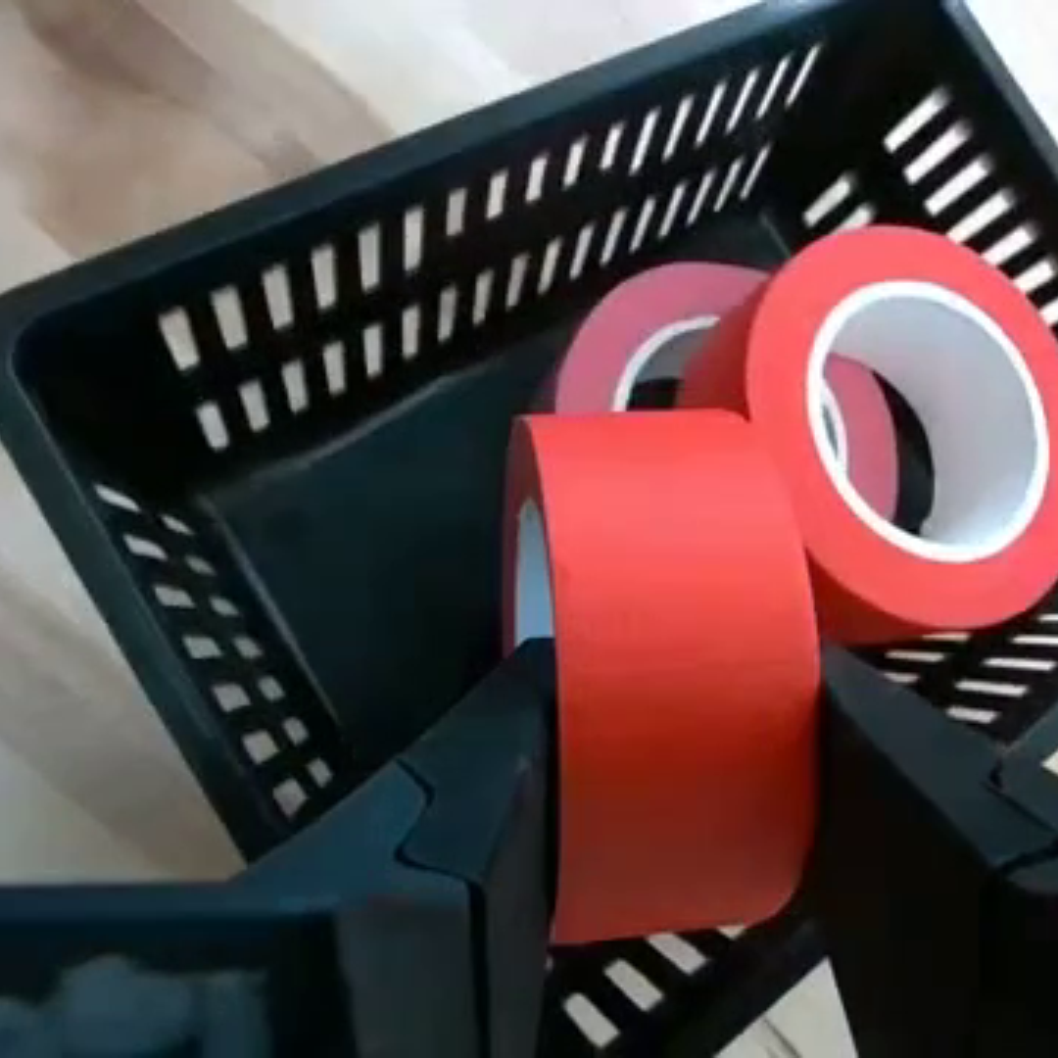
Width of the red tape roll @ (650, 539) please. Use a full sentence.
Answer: The real width of the red tape roll @ (650, 539) is roughly 2.4 cm.
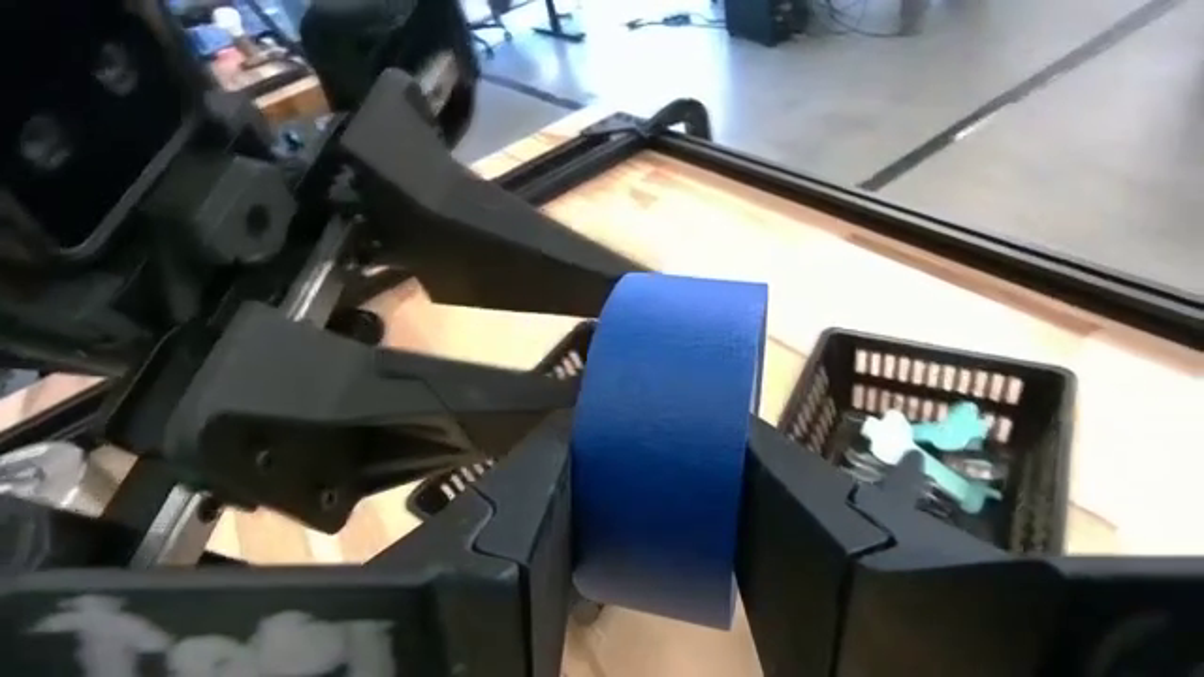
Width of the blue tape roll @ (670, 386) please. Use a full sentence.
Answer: The real width of the blue tape roll @ (670, 386) is roughly 2.4 cm.
